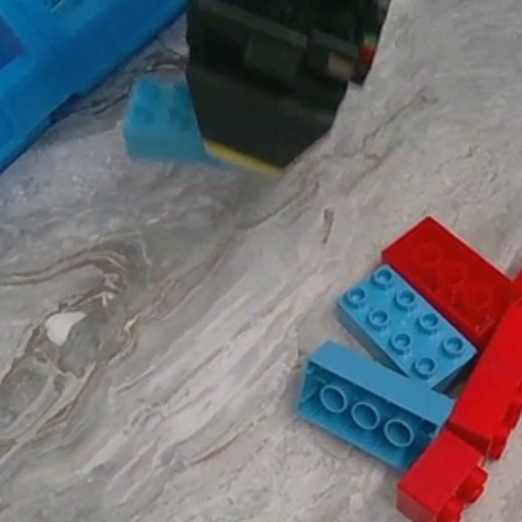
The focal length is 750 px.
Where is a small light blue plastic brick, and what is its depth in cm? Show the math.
Position in the image: (355, 397)
Edge pixels: (306, 370), (433, 439)
Size in pixels = sqrt((433 - 306)**2 + (439 - 370)**2) = 145 px
True size ~ 6.3 cm
Depth = focal length * true size / size in pixels = 750 * 6.3 / 145 = 32.6 cm
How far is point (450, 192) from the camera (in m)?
0.396
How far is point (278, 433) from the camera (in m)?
0.342
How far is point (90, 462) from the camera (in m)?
0.349
